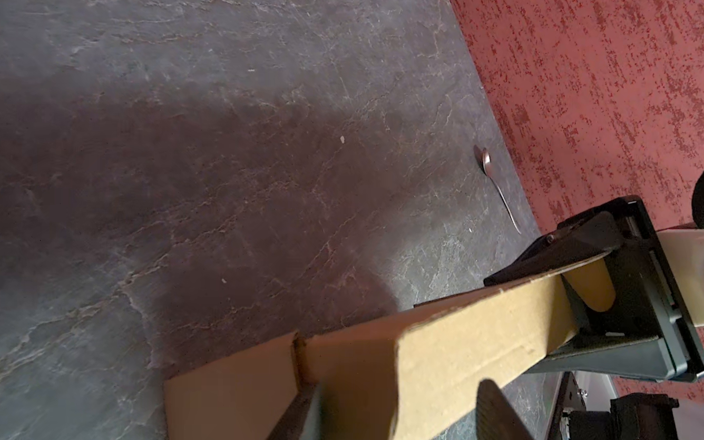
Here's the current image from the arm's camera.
Estimate the distance between the camera and the spoon at pixel x=489, y=172. Report lengths in cm.
About 56.8 cm
Give the 3D distance separating the spoon at pixel x=489, y=172 and the point at x=58, y=114. Report lengths in cm.
About 52.8 cm
Compare the depth of the point at x=520, y=209 and the point at x=660, y=237; which is closer to the camera?
The point at x=660, y=237
Let me know the depth of the point at x=58, y=114. Report lengths in cm.
About 20.9 cm
Range to the point at x=328, y=414 in cm?
About 10.5 cm
What's the camera's distance to the point at x=189, y=361 in cm?
About 22.0 cm
What's the distance to the point at x=563, y=33 from the camera position in cm?
About 60.5 cm
